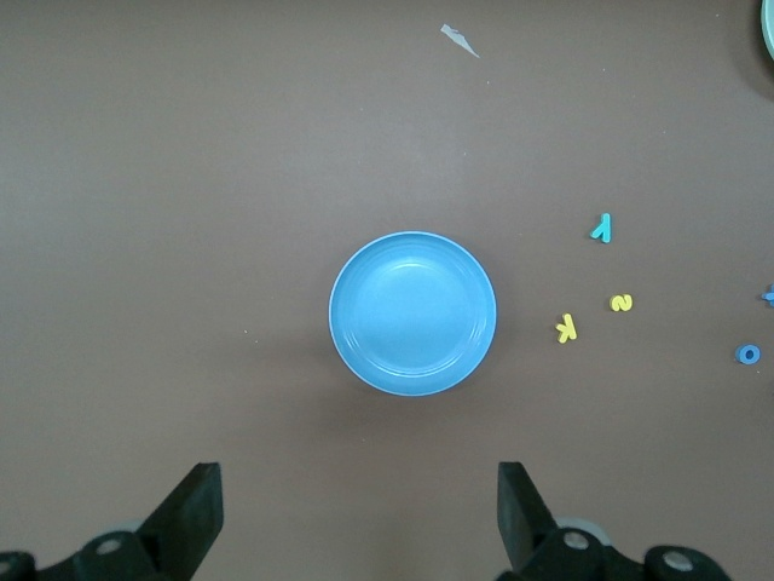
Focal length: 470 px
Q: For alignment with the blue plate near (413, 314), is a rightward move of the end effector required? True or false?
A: True
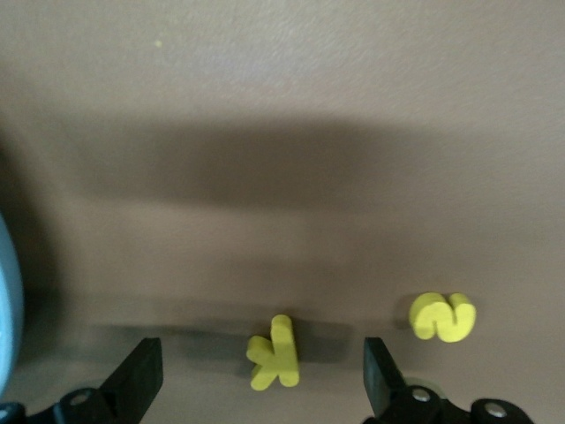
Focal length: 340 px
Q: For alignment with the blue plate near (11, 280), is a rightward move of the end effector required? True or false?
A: False
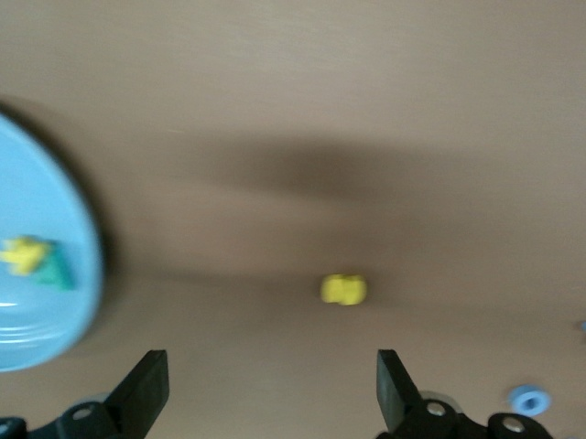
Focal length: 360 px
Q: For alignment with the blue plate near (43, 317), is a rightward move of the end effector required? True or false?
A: False
